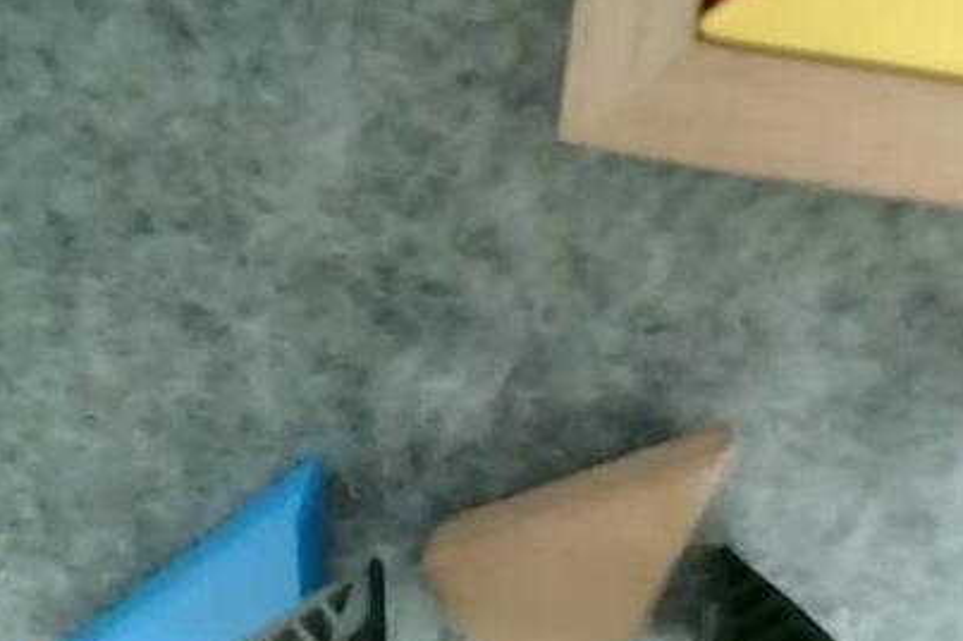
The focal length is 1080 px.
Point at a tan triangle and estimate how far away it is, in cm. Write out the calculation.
Position in the image: (548, 577)
Edge pixels: (457, 514), (649, 611)
Apparent span = √((649 - 457)² + (611 - 514)²) = 215 px
Real span ≈ 2.3 cm
Depth = focal length · real span / apparent span = 1080 · 2.3 / 215 = 11.6 cm
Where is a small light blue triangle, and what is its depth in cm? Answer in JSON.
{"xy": [252, 572], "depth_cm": 11.9}
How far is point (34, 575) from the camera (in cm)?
12.5
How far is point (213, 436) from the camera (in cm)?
11.6
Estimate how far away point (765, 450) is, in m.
0.111
